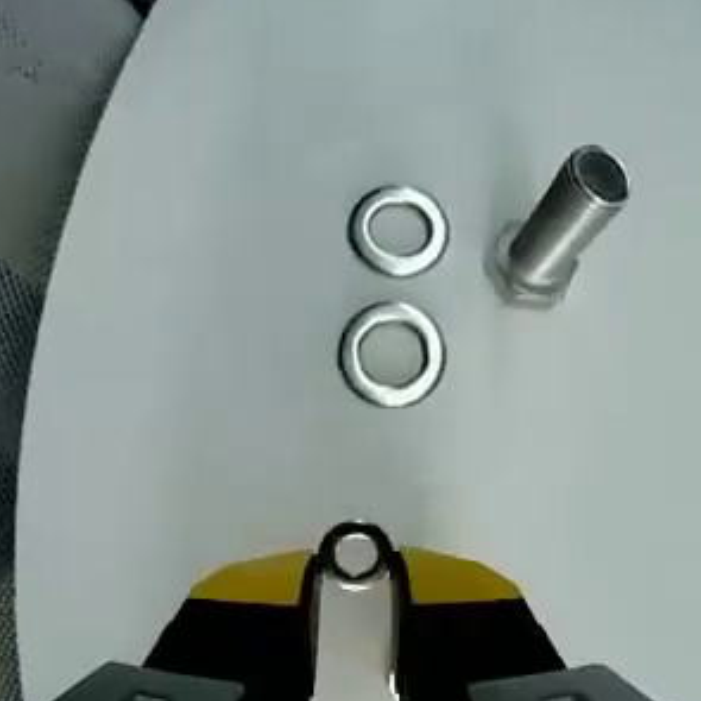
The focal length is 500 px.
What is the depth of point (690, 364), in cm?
16.3
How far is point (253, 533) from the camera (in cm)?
15.6
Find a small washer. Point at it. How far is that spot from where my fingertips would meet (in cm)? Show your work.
Where the fingertips would meet: pixel (372, 535), depth ≈ 12.8 cm
Small washer: pixel (390, 196), depth ≈ 18.5 cm
Forward = object depth − fingertip depth = 18.5 − 12.8 = 5.7 cm
Right of the fingertips ≈ 1.1 cm
Down from the fingertips ≈ -10.6 cm
Total distance = √(forward² + right² + down²) = √(5.7² + 1.1² + (-10.6)²) = 12.1 cm
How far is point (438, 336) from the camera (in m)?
0.170
